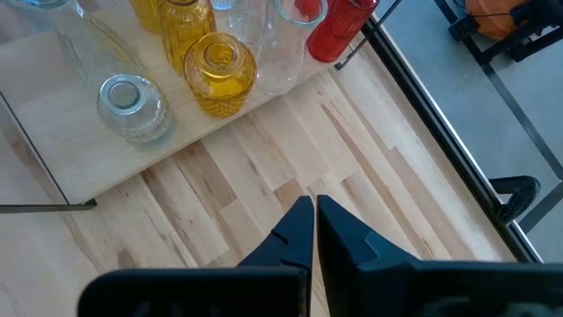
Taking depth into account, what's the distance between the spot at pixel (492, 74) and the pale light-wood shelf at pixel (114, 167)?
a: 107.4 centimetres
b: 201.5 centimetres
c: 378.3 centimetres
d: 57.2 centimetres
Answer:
b
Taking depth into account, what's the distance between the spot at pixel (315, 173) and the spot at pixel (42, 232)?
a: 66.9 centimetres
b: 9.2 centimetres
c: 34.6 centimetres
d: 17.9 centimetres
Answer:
c
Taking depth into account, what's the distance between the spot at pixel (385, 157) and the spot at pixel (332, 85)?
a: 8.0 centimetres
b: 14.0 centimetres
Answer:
b
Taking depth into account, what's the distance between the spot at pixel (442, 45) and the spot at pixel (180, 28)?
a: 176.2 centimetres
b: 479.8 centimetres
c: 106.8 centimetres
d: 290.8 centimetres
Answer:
a
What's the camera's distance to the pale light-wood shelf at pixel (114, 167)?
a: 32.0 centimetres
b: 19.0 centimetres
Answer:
a
